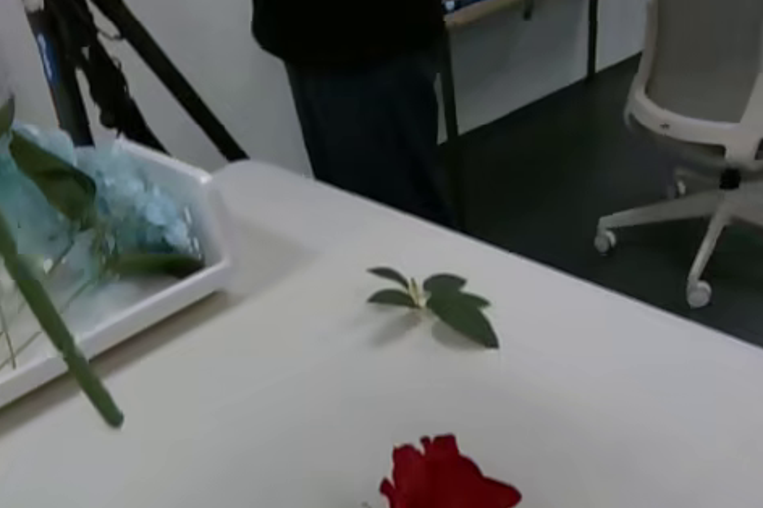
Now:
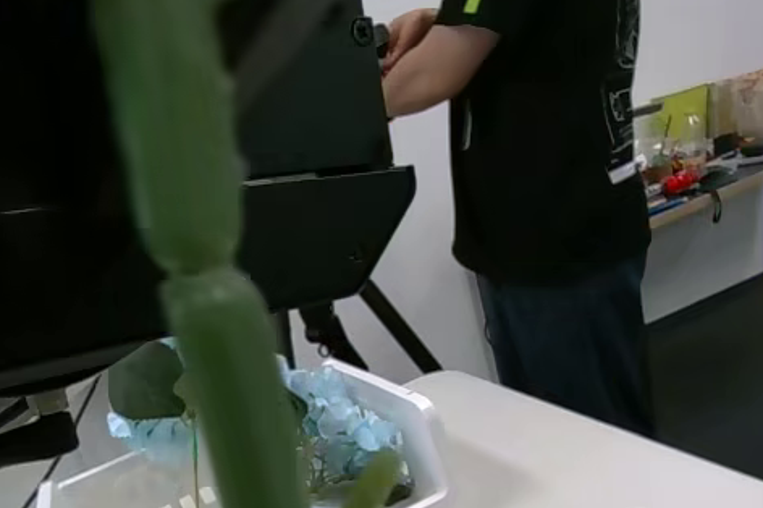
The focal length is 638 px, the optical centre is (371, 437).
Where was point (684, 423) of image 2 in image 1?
[495, 227]
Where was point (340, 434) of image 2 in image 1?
[129, 210]
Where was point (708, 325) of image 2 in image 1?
[527, 132]
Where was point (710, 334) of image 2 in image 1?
[527, 140]
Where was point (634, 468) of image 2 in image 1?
[394, 239]
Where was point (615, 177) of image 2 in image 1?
out of view
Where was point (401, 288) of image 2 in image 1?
[217, 77]
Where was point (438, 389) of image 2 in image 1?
[238, 177]
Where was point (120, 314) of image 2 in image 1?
out of view
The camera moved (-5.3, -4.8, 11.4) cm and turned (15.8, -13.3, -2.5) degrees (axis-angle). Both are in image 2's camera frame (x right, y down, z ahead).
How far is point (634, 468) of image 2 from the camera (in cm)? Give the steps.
Match in image 1: (394, 239)
Lens distortion: small
With the camera's turn undone = (394, 239) rotated by (-15.8, 13.3, 2.5) degrees = (547, 422)
Shift in x = 547 - 634 = -87 px
Pixels from centre = 547 - 371 = 176 px
Depth = (focal length * move right - pixels from centre * move ahead) / shift = (638 * (-5.3) - 176 * 11.4) / (-87) = (-3381.4 - 2006.4) / (-87) = -5387.8 / (-87) = 61.9 cm
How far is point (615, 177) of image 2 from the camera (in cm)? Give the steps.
Match in image 1: out of view, so can't triangulate
Depth by eye ~ 95.4 cm
